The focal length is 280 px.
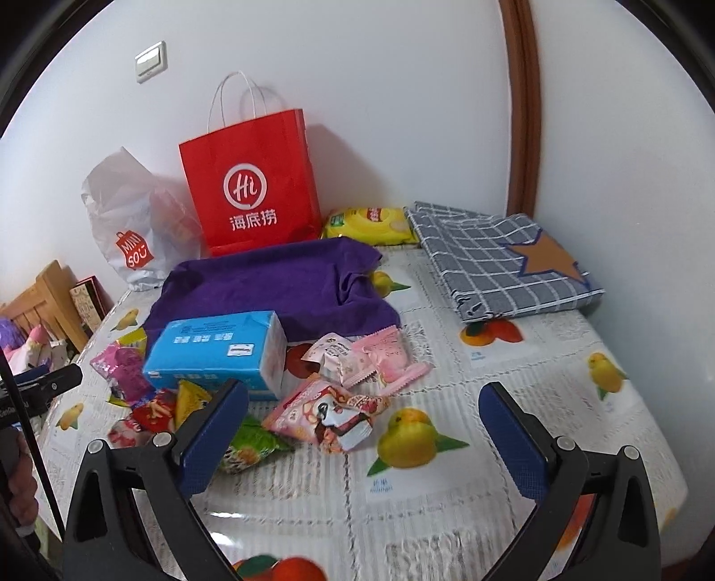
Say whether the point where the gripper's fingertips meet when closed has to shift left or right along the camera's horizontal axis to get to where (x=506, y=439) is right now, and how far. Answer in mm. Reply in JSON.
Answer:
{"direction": "right", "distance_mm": 49}

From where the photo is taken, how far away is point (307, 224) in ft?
1.53

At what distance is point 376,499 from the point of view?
0.571 ft

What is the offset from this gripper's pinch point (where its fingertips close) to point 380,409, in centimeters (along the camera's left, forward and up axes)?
(-1.3, 8.8, -5.1)

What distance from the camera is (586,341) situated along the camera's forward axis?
27.2cm

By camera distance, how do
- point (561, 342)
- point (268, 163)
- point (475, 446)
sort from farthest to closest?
point (268, 163) > point (561, 342) > point (475, 446)

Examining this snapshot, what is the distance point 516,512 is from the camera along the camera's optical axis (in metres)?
0.14

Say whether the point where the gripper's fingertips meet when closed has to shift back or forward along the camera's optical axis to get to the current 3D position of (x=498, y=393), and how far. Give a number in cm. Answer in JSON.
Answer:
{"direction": "back", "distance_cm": 3.7}

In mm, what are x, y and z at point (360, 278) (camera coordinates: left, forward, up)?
(4, 361, 33)

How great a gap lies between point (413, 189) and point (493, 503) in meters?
0.58

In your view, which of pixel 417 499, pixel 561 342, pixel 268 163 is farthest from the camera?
pixel 268 163

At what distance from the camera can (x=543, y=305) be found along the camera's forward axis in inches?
12.15

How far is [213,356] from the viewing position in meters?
0.24

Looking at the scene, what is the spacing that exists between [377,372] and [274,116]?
401 millimetres

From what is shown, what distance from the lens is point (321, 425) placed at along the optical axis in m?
0.20

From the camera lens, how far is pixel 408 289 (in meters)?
0.39

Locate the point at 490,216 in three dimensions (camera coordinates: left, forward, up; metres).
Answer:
(-0.284, 0.549, 0.196)

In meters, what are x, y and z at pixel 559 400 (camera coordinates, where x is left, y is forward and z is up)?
(-0.201, 0.218, -0.099)

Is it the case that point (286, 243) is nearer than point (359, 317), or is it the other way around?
point (359, 317)

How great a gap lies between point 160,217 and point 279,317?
363 millimetres

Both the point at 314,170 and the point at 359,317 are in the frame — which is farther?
the point at 314,170

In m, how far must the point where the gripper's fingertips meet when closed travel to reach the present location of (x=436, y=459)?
0.13

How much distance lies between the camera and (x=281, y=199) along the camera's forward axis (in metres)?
0.43

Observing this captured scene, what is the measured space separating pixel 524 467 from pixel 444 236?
42.5cm

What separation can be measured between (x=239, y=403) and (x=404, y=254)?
1.359 feet

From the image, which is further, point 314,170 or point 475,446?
point 314,170

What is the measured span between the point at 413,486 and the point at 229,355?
0.20 m
